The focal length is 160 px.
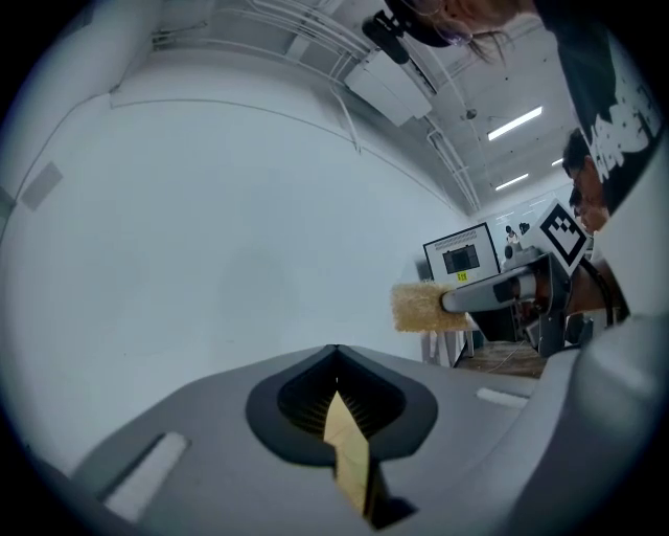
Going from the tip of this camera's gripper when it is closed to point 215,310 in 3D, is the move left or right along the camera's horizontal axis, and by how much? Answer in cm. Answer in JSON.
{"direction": "left", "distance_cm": 34.2}

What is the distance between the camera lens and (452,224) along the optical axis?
7.811ft

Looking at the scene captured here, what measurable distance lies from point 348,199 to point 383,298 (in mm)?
567

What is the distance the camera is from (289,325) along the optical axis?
491mm

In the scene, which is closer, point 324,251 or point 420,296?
point 420,296

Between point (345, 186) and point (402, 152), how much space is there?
1.87 m

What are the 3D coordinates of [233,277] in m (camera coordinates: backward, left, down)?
(-0.430, 0.304, 0.031)

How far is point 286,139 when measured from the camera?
0.70 metres

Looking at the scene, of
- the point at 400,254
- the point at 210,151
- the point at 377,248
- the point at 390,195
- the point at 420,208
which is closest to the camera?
the point at 210,151

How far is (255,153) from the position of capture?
569mm

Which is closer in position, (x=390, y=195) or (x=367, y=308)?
(x=367, y=308)

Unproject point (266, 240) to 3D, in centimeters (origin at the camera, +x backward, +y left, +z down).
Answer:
(-51.8, 23.6, -9.5)

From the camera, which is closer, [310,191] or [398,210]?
[310,191]

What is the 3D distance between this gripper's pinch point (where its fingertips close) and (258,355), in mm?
435

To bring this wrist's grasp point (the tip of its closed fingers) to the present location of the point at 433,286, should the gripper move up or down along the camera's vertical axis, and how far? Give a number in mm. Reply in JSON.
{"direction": "up", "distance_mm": 31}

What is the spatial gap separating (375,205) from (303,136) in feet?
2.05

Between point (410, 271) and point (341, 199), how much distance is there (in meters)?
0.66

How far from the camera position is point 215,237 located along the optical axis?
0.42m

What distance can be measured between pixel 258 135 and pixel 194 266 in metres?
0.69

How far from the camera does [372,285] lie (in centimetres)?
76.1

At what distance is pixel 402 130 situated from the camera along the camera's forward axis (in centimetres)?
224.7

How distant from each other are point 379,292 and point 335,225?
1.313 ft

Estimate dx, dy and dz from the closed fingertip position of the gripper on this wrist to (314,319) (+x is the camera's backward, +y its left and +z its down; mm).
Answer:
(-436, 80, 133)

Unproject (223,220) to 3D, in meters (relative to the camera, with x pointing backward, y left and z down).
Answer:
(-0.446, 0.365, -0.156)

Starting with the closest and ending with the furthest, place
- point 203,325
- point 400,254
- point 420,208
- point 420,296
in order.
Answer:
point 420,296, point 203,325, point 400,254, point 420,208

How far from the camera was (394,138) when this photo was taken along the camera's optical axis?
1.98 meters

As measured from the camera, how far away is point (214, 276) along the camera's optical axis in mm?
398
